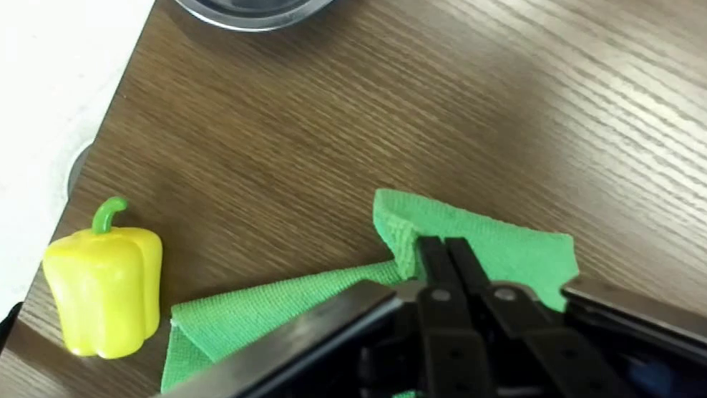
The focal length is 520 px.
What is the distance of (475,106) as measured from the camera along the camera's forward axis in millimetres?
247

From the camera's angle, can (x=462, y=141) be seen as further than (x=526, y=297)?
Yes

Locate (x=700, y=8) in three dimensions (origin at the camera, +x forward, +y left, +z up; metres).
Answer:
(0.233, -0.153, 0.084)

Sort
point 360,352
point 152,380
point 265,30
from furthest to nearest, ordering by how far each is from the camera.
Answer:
point 152,380
point 265,30
point 360,352

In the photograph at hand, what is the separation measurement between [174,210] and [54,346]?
0.342 ft

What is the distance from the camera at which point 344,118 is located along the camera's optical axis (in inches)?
9.92

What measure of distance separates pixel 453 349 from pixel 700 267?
8.02 inches

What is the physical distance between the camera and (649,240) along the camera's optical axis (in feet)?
0.795

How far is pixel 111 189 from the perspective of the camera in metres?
0.268

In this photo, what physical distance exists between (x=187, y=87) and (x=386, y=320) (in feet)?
0.607

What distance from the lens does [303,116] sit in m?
0.253

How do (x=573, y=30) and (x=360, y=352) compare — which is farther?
(x=573, y=30)

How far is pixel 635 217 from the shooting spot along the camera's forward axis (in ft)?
0.794

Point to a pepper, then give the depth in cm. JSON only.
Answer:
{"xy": [105, 293], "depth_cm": 23.3}

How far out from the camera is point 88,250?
23.3cm

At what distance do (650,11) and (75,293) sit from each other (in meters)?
0.286

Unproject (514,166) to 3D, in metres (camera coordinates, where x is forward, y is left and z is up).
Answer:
(0.248, -0.076, 0.015)

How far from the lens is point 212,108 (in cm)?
25.7
